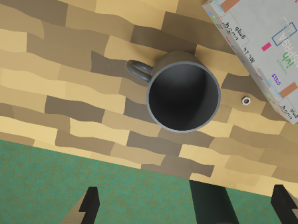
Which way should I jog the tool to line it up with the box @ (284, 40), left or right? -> Right
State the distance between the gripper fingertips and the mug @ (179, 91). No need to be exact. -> 25 centimetres
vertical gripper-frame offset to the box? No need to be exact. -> Up 7 centimetres
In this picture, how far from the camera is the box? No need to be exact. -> 29 centimetres
